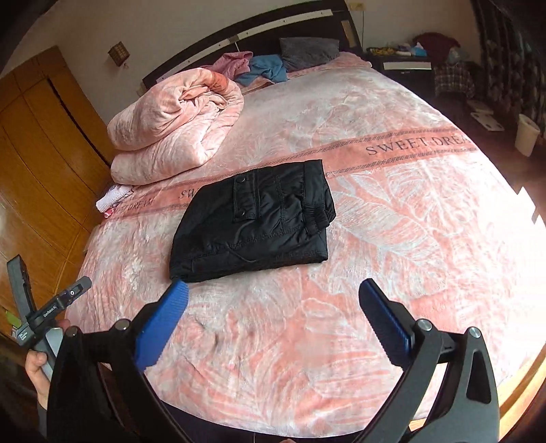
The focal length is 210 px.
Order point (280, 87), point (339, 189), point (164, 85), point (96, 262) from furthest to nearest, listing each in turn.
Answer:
point (280, 87) → point (96, 262) → point (164, 85) → point (339, 189)

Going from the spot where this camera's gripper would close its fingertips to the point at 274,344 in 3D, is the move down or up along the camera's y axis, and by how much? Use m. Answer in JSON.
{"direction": "down", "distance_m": 0.143}

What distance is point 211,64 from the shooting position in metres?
1.309

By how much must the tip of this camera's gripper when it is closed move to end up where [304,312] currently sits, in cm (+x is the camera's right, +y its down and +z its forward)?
(4.5, 9.6, 16.2)

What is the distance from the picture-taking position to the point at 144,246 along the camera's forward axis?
1.798 ft

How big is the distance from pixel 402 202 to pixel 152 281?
58.6 centimetres

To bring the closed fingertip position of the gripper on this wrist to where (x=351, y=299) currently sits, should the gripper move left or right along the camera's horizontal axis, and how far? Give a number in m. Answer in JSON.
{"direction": "right", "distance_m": 0.112}

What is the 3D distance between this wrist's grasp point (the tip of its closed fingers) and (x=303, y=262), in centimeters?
21.4

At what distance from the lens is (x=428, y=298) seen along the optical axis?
0.227 m

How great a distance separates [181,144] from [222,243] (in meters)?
0.524

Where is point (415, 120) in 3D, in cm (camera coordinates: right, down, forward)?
(43.4, -31.6, 47.5)

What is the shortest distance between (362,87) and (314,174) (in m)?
0.692

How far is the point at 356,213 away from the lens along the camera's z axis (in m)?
0.361

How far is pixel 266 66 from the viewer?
1113 millimetres

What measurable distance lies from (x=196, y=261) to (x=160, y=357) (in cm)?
22.4

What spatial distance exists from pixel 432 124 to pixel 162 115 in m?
0.890

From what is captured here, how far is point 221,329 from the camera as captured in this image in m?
0.318

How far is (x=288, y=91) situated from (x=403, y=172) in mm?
842

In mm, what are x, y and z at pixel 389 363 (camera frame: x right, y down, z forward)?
(151, 183, 197)

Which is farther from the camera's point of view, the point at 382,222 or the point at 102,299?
the point at 102,299

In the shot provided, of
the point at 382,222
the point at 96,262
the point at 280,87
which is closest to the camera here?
the point at 382,222

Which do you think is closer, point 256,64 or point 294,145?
point 294,145

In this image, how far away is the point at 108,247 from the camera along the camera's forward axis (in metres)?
0.656

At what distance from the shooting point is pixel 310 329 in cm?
27.2

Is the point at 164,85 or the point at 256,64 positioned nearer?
the point at 164,85

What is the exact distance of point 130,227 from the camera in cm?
66.4

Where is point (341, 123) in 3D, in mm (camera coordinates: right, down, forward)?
(206, -305, 567)
